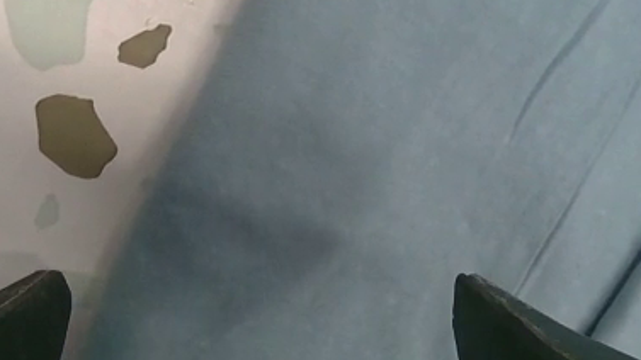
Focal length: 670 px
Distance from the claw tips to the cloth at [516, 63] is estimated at 100 mm.
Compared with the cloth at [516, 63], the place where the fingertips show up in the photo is lower.
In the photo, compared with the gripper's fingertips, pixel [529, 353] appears lower.
